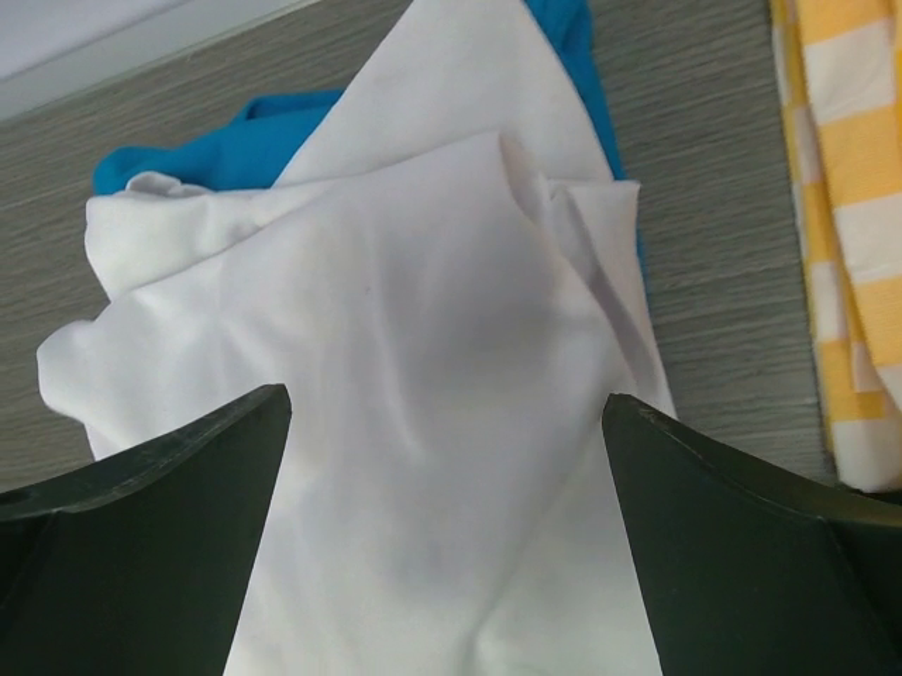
tool tip to the cloth at (437, 288) along axis: 0.025 metres
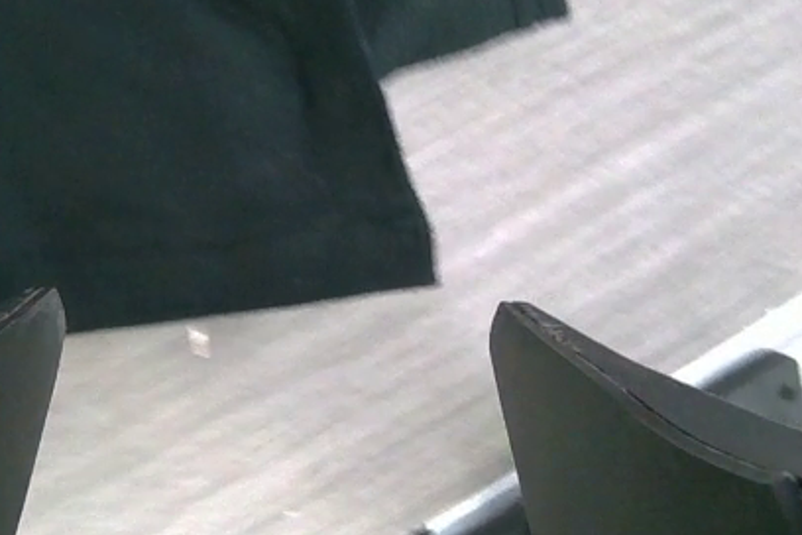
tool tip to the cloth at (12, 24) along axis: 0.070 metres
